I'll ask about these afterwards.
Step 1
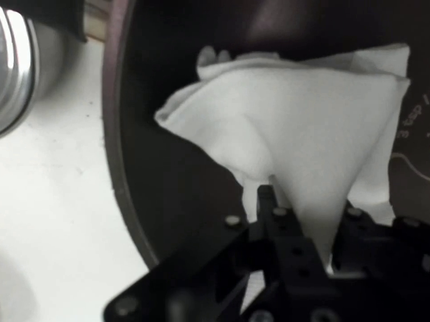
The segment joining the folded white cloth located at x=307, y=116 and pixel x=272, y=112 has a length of 16 millimetres.
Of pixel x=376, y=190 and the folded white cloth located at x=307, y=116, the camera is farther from pixel x=376, y=190.
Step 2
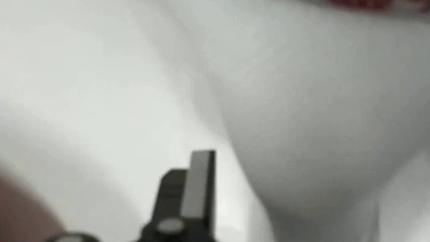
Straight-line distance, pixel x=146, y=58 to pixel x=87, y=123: 40 millimetres.
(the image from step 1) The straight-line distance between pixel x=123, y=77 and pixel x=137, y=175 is 45 millimetres.
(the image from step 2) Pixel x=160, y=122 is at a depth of 212 millimetres.
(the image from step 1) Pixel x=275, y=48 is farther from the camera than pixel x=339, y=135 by 25 millimetres.
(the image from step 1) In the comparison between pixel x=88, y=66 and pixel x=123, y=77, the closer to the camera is pixel x=123, y=77.
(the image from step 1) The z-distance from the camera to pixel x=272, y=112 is 148 millimetres.
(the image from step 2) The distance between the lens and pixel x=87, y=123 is 218 millimetres.
